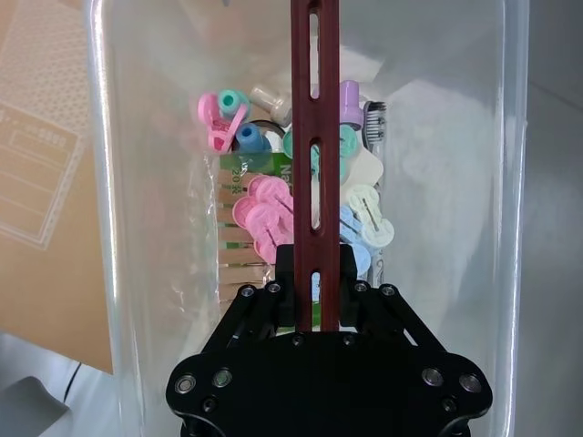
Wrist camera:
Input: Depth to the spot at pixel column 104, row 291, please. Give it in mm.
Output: 506
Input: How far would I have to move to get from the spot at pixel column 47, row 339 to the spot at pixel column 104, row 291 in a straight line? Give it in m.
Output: 0.109
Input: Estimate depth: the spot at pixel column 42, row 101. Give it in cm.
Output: 48.6
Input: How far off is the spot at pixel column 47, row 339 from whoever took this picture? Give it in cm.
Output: 51.0
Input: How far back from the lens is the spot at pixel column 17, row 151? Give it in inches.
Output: 19.3
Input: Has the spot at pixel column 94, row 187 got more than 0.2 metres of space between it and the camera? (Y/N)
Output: Y
